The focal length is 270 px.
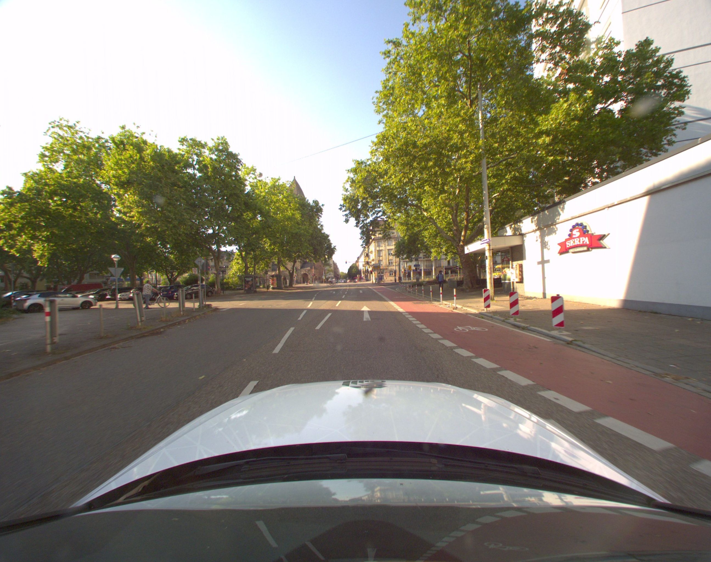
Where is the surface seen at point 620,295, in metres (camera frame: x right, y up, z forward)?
(8.89, -0.56, 9.08)

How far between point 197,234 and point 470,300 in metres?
28.7

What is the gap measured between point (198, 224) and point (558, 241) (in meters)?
29.5

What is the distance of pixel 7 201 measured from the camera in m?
26.6

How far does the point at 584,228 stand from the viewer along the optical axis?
10.5 meters

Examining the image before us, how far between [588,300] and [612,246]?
2347 mm

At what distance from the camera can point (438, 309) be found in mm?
12142

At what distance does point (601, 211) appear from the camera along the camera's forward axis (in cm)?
972

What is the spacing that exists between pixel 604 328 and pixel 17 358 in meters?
13.2

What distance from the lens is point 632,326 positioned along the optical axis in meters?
6.56

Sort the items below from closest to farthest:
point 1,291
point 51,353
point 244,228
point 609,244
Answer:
point 51,353 → point 609,244 → point 1,291 → point 244,228

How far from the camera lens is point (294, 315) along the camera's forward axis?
35.6 feet

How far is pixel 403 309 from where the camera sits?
12417 mm

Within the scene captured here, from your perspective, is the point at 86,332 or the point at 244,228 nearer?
the point at 86,332

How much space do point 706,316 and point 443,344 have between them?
681 centimetres

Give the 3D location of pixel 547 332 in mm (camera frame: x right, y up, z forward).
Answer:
(4646, -1302, 6606)

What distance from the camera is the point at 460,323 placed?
27.3 ft

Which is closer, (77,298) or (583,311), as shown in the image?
(583,311)

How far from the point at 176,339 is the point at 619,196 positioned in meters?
14.3

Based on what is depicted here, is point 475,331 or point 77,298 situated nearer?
point 475,331

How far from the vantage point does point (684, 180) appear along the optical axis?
694 cm

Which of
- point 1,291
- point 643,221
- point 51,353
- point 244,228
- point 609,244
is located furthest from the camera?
point 244,228

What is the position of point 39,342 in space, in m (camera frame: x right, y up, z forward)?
(-8.57, -1.65, 7.11)
